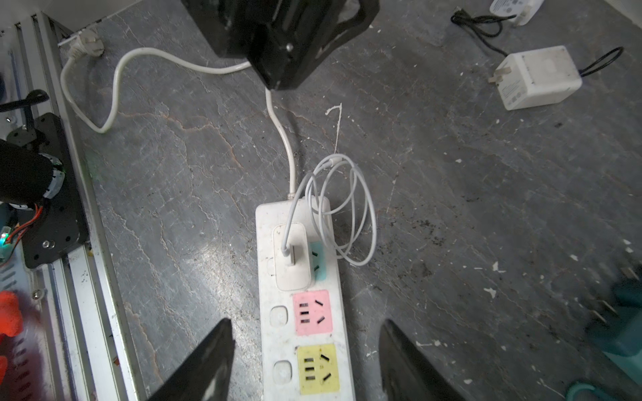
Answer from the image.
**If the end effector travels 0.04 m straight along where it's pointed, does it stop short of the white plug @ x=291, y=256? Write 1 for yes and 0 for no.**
1

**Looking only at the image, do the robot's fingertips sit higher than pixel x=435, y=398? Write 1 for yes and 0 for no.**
1

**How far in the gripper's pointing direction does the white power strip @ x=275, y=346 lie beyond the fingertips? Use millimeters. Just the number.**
64

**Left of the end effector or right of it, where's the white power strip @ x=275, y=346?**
left

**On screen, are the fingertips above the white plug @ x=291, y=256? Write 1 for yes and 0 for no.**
0

